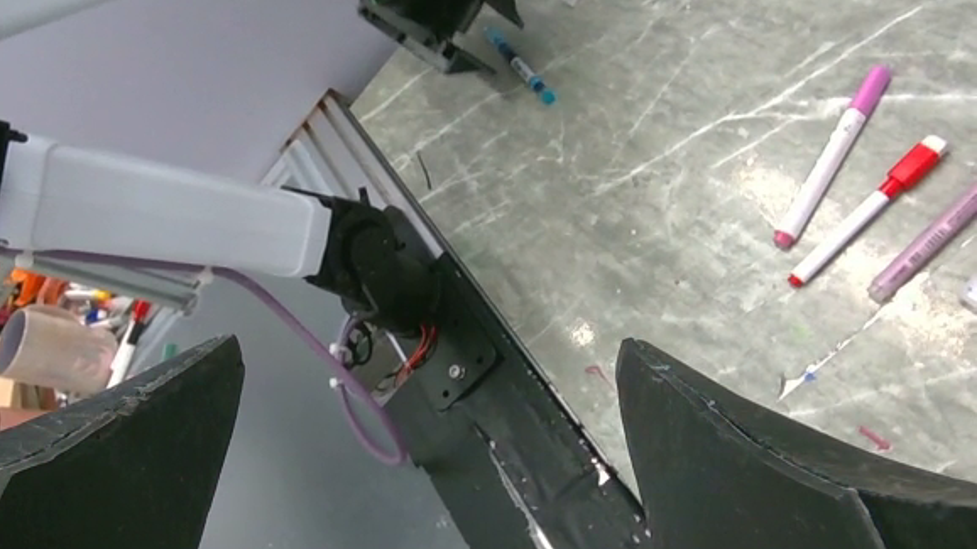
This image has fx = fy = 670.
Prompt: If the gripper moves 4 inches in the direction it points, is it still short of the red-ended white pen @ (x=927, y=154), or not?
Response: yes

Prompt: In order to align with the red-ended white pen @ (x=927, y=154), should the arm translate left or right? Tell me briefly.
Response: I'm going with right.

